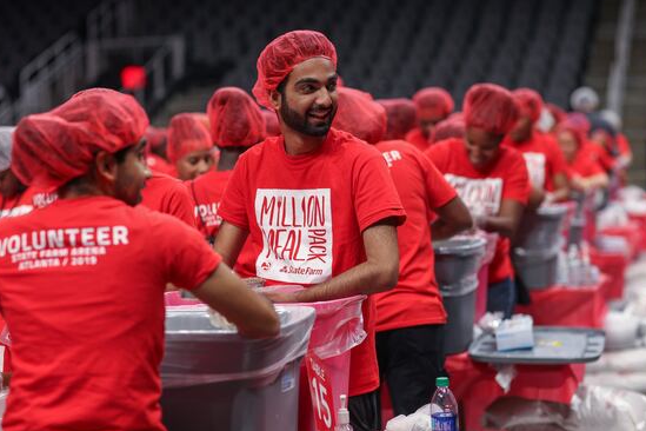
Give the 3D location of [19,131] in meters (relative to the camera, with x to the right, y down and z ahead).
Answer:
(-0.59, -0.16, 2.24)

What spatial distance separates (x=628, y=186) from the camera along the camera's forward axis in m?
14.9

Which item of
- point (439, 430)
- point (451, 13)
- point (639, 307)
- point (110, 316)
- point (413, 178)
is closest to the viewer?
point (110, 316)

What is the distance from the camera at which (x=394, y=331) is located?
3.80 metres

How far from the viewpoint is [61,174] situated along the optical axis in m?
2.23

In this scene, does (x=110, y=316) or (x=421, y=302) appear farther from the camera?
(x=421, y=302)

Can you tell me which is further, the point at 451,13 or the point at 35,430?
the point at 451,13

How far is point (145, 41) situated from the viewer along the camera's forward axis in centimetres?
1570

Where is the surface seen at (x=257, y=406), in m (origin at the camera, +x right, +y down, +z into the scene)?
(-0.14, 0.41, 2.45)

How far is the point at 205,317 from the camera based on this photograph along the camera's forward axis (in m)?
2.66

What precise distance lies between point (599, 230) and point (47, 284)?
8435mm

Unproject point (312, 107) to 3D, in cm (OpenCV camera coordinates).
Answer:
(-3, -27, 294)

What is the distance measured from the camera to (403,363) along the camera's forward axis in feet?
12.5

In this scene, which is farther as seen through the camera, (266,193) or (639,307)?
(639,307)

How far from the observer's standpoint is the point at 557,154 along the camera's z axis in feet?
23.0

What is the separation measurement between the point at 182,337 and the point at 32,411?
34 cm

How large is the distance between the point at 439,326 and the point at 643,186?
12.0m

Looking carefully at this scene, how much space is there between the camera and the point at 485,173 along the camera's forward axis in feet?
16.6

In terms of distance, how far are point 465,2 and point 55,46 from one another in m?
5.72

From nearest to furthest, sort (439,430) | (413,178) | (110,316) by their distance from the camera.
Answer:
(110,316), (439,430), (413,178)

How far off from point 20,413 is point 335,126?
1765 mm

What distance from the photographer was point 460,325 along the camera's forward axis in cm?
462

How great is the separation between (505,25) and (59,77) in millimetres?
6093
